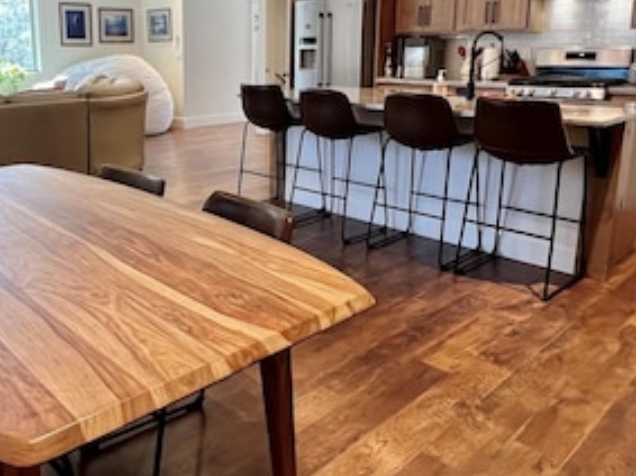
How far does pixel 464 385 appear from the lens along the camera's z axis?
2433 mm

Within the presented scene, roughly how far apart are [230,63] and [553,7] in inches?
178

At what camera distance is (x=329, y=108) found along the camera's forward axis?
3.62 m

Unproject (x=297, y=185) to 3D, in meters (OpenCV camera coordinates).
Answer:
(-0.20, -0.43, 4.69)

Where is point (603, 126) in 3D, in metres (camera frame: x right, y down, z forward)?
(1.27, -0.54, 3.02)

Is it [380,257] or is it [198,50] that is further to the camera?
[198,50]

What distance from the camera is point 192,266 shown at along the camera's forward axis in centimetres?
133

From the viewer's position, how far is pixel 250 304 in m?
1.16

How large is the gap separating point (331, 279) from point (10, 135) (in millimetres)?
3424

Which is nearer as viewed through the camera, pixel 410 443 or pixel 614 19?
pixel 410 443

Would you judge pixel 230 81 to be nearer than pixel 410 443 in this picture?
No

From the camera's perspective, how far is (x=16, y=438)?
753mm

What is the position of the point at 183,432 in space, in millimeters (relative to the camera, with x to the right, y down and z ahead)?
(-470, 637, 2051)

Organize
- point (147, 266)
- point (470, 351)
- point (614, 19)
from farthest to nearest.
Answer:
point (614, 19)
point (470, 351)
point (147, 266)

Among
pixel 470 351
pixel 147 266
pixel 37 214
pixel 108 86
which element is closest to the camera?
pixel 147 266

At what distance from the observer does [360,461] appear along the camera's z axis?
1988 mm

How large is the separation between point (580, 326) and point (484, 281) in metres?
0.55

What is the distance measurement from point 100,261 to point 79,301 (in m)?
0.21

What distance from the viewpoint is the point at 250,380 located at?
2.39 m

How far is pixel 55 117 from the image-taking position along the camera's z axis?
4.02 metres

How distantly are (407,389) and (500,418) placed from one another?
0.31 metres

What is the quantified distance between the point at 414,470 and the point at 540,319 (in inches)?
51.1

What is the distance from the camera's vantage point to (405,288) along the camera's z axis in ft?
10.7
